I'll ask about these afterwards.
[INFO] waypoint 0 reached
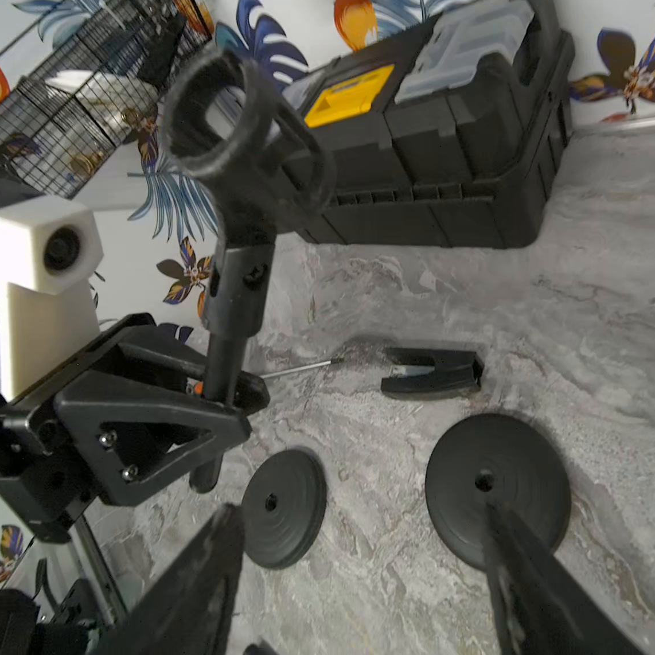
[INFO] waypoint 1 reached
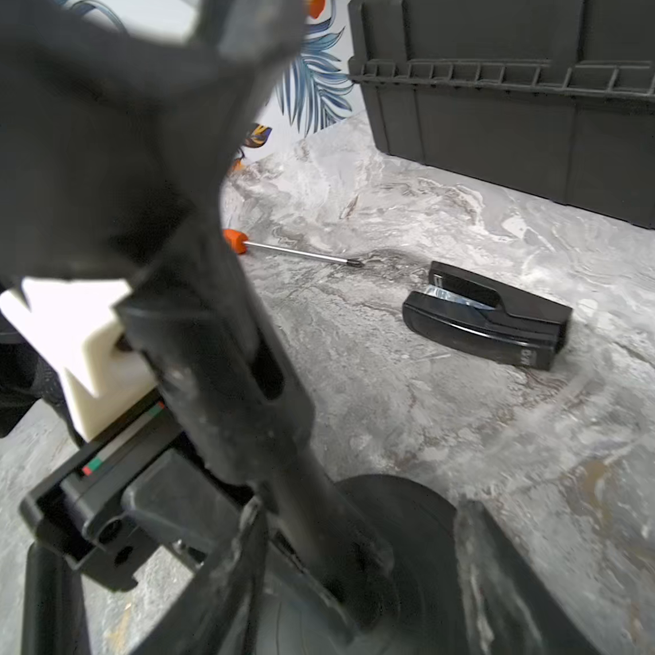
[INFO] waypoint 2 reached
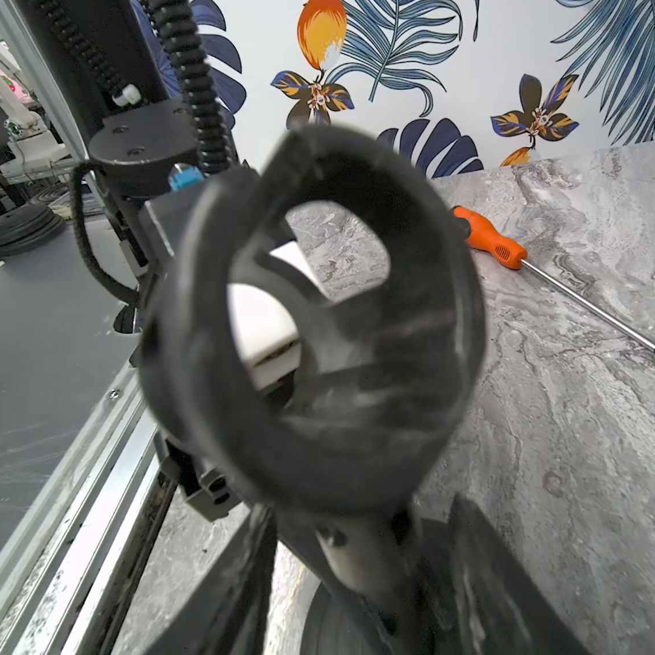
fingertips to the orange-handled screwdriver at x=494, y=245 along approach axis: 32.7 cm
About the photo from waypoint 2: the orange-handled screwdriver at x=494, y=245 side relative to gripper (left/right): Right
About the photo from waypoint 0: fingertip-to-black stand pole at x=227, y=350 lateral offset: 6.1 cm left
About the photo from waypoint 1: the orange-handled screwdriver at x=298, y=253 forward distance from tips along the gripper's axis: 31.8 cm
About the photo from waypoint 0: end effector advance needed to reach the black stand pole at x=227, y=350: 7.8 cm
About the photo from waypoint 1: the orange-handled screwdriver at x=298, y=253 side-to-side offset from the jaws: 7.4 cm left
